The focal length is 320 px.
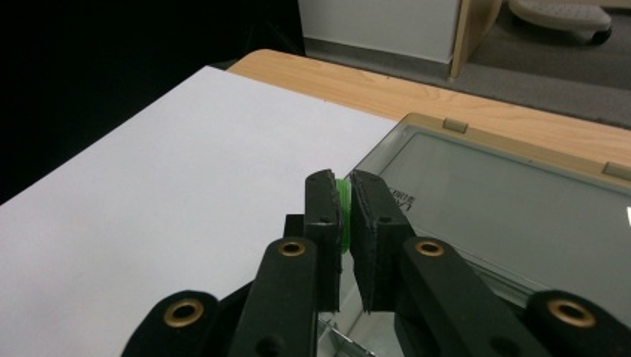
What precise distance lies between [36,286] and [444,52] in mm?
1403

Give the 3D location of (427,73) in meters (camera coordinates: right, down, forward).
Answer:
(0.479, -0.444, 1.368)

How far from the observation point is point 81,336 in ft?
0.712

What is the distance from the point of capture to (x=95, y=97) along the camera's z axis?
0.773m

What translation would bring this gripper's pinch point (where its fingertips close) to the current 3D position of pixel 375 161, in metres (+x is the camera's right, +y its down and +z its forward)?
(0.039, -0.020, 0.145)

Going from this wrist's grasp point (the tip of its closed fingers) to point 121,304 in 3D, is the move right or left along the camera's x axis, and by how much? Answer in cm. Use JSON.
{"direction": "left", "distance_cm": 14.7}

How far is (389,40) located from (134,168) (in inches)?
51.98

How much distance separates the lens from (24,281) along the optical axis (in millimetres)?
254

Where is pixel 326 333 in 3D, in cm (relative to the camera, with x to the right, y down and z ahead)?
(0.6, 7.6, 15.7)

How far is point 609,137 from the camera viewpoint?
284 millimetres

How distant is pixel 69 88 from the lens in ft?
2.376

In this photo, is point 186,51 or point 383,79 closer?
point 383,79

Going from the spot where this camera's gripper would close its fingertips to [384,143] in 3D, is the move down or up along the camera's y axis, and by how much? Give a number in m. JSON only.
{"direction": "up", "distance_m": 0.035}

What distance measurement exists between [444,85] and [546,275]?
1.269 metres

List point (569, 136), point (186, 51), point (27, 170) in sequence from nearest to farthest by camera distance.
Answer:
point (569, 136) → point (27, 170) → point (186, 51)

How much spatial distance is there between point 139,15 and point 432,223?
89.3 cm

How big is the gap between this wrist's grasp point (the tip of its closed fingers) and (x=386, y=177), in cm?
14.2

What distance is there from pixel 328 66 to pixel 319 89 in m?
0.059

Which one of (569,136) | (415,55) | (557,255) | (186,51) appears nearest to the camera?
(557,255)

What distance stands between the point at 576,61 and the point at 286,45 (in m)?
1.170

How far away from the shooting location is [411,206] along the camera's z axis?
0.231 m

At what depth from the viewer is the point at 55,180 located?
1.090ft

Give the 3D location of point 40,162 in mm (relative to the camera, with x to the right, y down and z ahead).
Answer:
(-616, -35, 722)

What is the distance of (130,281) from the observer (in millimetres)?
240

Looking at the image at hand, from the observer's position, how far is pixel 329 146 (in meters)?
0.303

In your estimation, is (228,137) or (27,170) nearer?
(228,137)

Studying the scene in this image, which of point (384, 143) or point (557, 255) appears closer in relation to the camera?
point (557, 255)
